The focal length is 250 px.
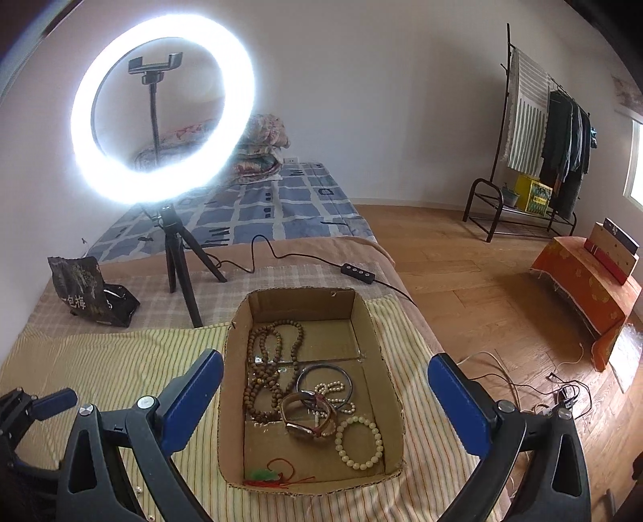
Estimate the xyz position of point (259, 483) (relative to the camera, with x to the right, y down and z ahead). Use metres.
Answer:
(-0.066, 0.209, 0.182)

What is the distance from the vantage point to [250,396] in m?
0.269

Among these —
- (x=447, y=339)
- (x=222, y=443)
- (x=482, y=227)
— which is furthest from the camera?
(x=482, y=227)

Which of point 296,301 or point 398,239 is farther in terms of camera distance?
point 398,239

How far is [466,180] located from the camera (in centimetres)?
165.5

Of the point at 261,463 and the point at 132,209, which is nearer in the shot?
the point at 261,463

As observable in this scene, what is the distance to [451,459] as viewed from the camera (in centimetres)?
20.5

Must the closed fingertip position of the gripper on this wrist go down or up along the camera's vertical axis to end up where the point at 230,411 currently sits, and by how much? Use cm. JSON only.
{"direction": "down", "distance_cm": 10.3}

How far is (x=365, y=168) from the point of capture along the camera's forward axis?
61.20 inches

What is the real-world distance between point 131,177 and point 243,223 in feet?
1.555

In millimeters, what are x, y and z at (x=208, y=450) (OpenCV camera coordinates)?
(-132, 198, 211)

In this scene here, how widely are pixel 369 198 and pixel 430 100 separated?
34.82 inches

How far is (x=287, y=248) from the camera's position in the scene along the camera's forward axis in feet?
1.829

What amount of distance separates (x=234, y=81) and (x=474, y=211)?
82.90 inches

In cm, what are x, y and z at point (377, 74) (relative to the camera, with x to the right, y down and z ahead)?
(34.2, -130.0, 113.5)

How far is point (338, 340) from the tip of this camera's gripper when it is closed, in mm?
227

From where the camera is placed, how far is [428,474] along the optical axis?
0.647ft

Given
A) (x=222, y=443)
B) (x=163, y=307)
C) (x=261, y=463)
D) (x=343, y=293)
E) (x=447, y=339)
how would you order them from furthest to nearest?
(x=447, y=339) > (x=163, y=307) > (x=343, y=293) > (x=261, y=463) > (x=222, y=443)

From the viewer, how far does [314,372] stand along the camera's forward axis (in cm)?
30.6

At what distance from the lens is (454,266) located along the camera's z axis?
1135mm

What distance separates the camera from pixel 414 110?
1305 millimetres

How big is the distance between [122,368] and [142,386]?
57 mm

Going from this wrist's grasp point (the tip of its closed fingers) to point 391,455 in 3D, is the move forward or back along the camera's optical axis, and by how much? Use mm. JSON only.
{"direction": "forward", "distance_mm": 69}

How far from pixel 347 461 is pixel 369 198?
1710 millimetres

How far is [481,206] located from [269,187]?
1.759 meters

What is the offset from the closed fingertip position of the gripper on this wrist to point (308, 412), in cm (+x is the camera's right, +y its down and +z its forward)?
(-1.9, 12.1, 13.2)
